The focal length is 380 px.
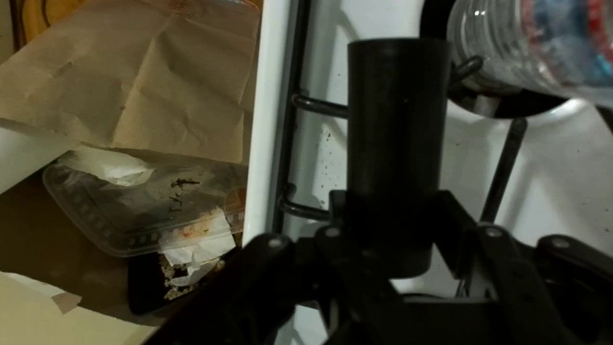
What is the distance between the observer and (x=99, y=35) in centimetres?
41.3

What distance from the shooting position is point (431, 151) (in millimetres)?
139

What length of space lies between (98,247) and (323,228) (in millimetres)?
450

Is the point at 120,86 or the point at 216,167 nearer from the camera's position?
the point at 120,86

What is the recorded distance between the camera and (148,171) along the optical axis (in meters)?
0.412

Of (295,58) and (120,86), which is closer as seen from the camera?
(295,58)

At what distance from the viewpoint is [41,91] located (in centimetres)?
32.8

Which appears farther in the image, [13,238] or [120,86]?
[13,238]

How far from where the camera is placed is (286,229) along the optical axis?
25.7cm

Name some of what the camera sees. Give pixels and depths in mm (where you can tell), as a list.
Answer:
- black bottle (400, 122): 132 mm
- paper bag (154, 74): 384 mm
- clear water bottle (549, 43)

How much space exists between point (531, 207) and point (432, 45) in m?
0.151

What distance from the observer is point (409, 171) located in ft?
0.453

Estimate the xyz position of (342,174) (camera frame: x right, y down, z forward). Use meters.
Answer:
(0.024, 0.001, 0.249)

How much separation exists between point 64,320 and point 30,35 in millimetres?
1212

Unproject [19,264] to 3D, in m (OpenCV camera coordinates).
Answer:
(-0.290, 0.094, 0.395)

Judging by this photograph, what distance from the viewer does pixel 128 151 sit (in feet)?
1.291

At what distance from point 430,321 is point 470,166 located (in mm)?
162

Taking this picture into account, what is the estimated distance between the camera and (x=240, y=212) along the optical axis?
1.611 ft
